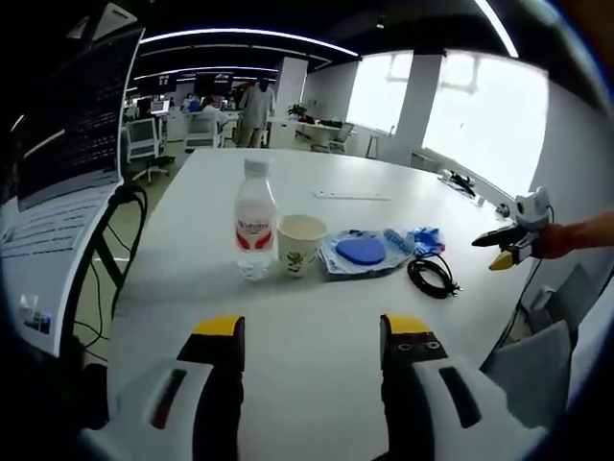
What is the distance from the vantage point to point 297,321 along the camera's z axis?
24.9 centimetres

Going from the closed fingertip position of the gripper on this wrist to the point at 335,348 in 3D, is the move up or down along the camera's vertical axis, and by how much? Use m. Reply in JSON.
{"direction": "down", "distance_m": 0.100}

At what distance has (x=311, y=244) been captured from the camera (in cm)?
27.7

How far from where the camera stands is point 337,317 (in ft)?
0.867

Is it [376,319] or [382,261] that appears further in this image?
[382,261]

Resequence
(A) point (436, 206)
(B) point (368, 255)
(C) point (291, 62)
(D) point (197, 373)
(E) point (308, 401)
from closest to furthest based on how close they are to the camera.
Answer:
(D) point (197, 373), (E) point (308, 401), (B) point (368, 255), (A) point (436, 206), (C) point (291, 62)

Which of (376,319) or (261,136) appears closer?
(376,319)

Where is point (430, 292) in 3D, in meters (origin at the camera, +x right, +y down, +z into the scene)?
(0.220, 0.119, 0.321)

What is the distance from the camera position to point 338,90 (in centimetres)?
435.1

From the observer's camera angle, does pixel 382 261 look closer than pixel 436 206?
Yes

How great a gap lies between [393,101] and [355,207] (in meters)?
3.627

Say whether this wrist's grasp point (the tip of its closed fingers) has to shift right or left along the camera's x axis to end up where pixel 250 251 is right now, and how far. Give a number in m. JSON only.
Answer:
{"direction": "left", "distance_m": 0.079}

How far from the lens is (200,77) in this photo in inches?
80.94

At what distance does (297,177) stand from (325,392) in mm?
647

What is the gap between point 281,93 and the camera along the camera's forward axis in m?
4.989

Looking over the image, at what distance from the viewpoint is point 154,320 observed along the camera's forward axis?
188 millimetres

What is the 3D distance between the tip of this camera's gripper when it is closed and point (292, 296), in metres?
0.168

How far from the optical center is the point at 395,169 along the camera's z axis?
118.4 centimetres

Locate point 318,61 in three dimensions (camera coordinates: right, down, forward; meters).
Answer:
(0.182, -5.095, 4.618)

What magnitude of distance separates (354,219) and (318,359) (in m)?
0.371

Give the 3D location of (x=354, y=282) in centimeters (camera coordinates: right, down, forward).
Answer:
(7.0, 9.0, 32.8)

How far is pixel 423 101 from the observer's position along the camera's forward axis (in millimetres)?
2375

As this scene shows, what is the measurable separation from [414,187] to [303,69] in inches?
235.13

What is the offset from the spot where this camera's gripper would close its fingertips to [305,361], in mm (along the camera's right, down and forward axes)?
(-6, 106, 78)

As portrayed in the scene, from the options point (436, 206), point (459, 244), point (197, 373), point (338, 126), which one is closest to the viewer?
point (197, 373)

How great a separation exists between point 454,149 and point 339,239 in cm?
280.7

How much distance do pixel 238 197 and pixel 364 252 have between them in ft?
0.845
